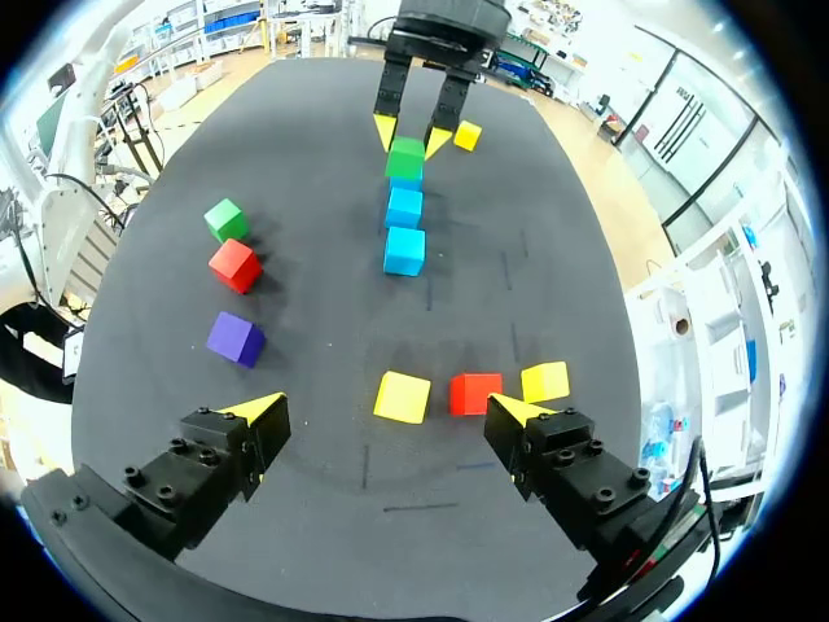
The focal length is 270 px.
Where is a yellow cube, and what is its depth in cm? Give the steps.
Position in the image: (404, 394)
Opposite edges: (378, 392), (426, 404)
Apparent size = √((426 - 378)² + (404 - 392)²) = 49 px
Actual size ≈ 3.3 cm
Depth = focal length × actual size / apparent size = 270 × 3.3 / 49 = 18.2 cm
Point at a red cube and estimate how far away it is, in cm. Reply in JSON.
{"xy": [235, 262], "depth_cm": 18.8}
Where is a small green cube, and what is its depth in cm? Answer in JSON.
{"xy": [226, 219], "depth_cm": 20.2}
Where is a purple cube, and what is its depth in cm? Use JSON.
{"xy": [237, 340], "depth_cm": 16.6}
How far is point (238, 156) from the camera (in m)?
0.276
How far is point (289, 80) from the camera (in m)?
0.381
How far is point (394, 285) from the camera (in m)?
0.237
